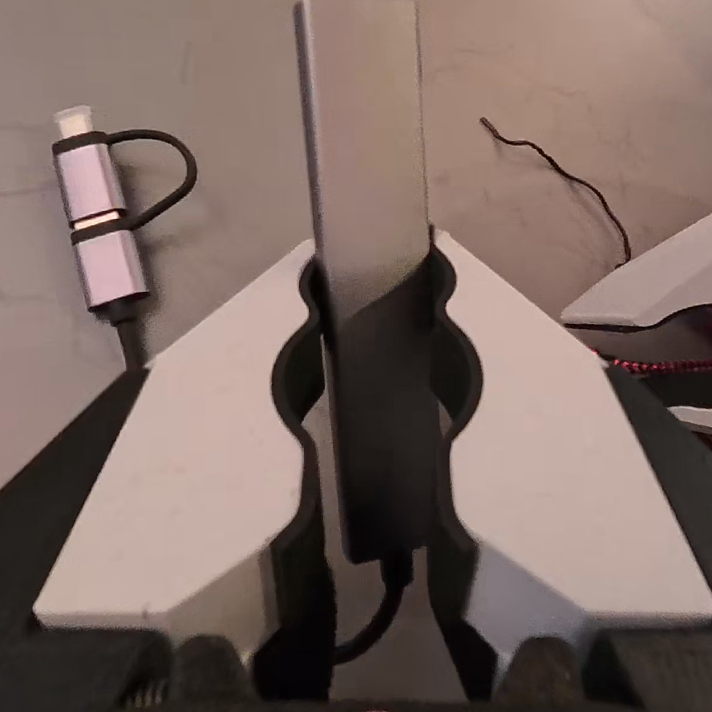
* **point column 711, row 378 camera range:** 0.17 m
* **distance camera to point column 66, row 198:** 0.18 m
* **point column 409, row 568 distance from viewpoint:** 0.13 m
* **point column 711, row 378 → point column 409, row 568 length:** 0.10 m
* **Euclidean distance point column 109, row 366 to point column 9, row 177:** 0.06 m
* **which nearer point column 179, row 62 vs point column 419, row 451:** point column 419, row 451
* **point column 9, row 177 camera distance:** 0.18 m
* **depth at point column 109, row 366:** 0.18 m
